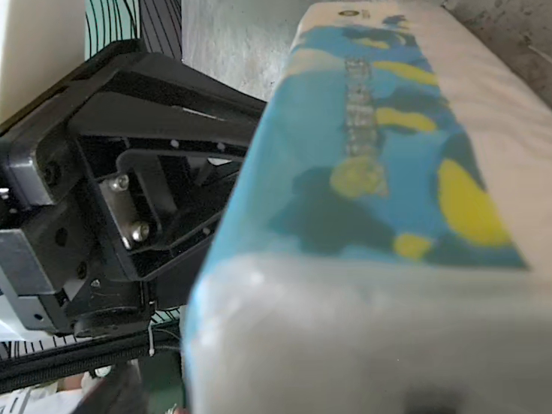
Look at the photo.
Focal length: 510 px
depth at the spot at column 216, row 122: 18.2 cm
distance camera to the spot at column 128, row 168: 18.3 cm
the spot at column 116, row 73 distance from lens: 19.2 cm
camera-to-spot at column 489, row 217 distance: 5.8 cm
